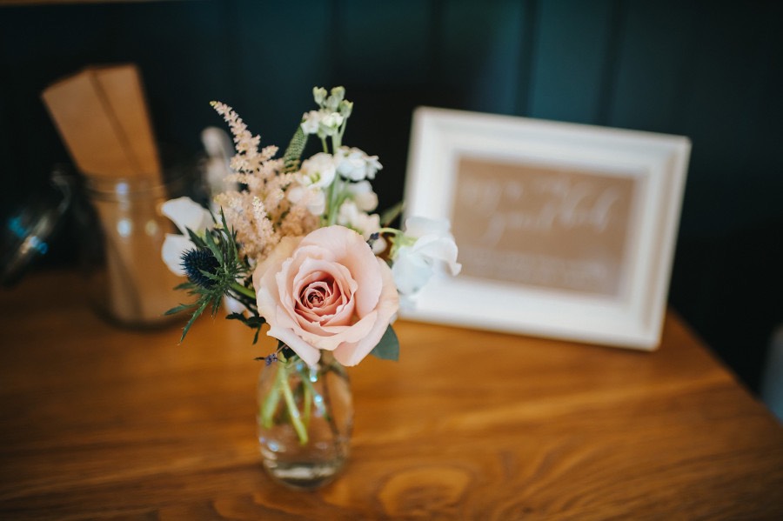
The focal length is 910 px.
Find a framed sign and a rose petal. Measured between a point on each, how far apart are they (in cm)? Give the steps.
Framed sign: at (548, 225), depth ~ 68.6 cm
Rose petal: at (378, 322), depth ~ 43.3 cm
Gap in the image plane ~ 13.6 cm
Depth gap = 68.6 - 43.3 = 25.3 cm
Total distance = sqrt(gap in the image plane**2 + depth gap**2) = sqrt(13.6**2 + 25.3**2) = 28.7 cm
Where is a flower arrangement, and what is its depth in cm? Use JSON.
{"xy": [305, 254], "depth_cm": 43.5}
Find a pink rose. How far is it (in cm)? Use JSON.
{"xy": [326, 294], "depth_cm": 43.8}
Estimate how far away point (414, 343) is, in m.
0.670
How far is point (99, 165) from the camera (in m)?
0.626
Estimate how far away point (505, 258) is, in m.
0.690
